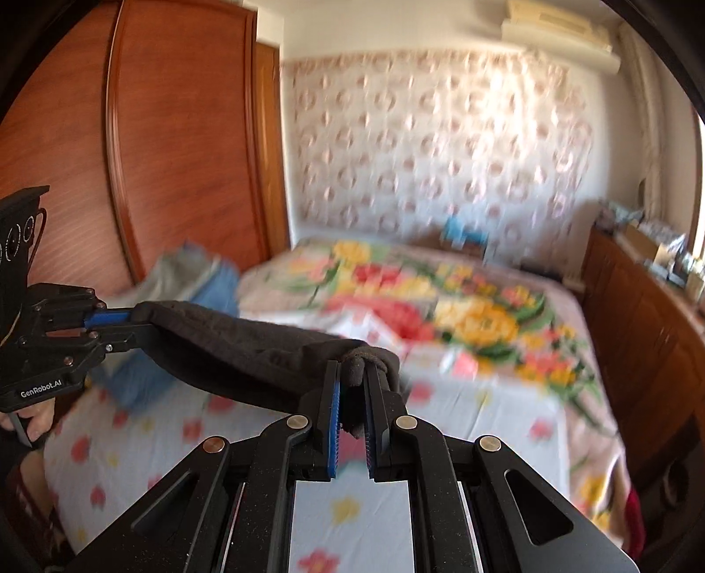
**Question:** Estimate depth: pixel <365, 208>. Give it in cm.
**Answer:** 218.1 centimetres

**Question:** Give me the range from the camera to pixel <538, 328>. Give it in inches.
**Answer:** 35.2 inches

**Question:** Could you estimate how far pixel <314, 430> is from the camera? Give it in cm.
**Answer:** 8.1 centimetres

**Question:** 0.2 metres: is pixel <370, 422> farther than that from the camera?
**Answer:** no

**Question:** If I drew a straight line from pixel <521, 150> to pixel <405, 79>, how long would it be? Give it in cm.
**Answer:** 96.3 centimetres

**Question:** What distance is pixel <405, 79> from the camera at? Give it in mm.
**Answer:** 1504 millimetres

